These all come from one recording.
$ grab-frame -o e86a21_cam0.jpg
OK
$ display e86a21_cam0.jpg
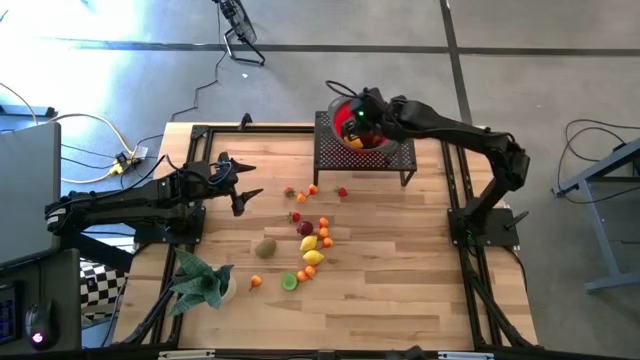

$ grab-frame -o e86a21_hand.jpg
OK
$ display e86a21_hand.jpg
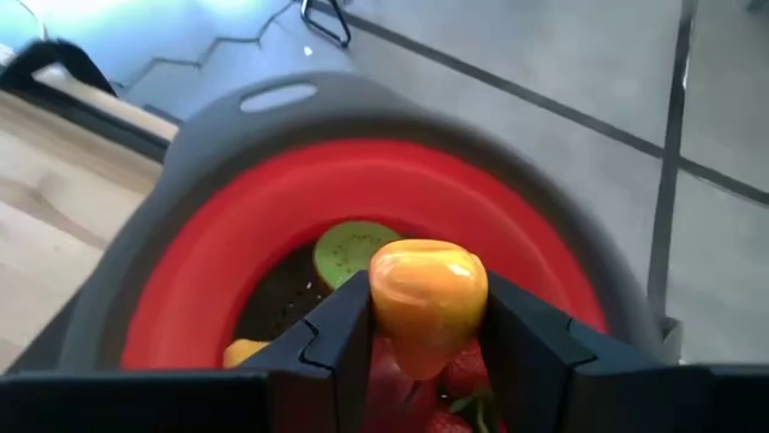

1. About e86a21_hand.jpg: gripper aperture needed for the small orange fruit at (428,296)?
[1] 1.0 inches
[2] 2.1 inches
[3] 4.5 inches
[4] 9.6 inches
[1]
